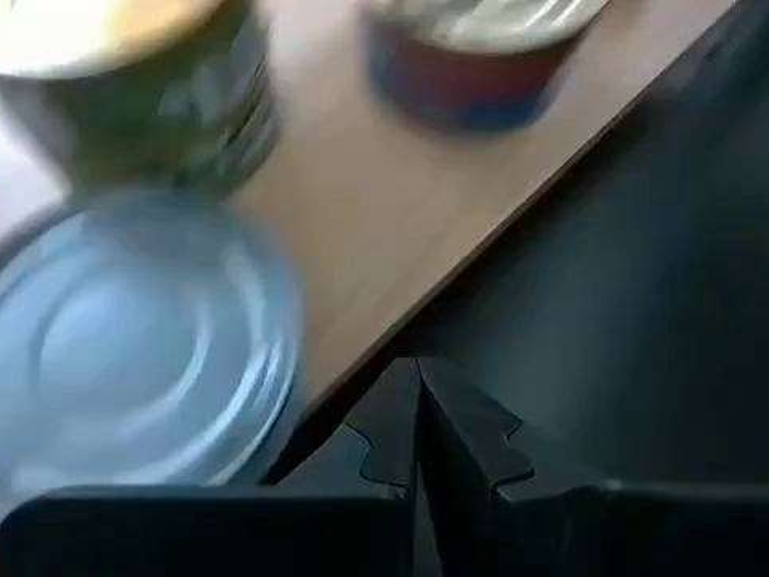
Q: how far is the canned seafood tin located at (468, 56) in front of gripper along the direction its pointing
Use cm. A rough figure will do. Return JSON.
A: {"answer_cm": 8}
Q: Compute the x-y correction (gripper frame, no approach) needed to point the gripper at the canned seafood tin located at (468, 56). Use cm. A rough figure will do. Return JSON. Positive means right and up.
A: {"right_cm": 2, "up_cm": 7}
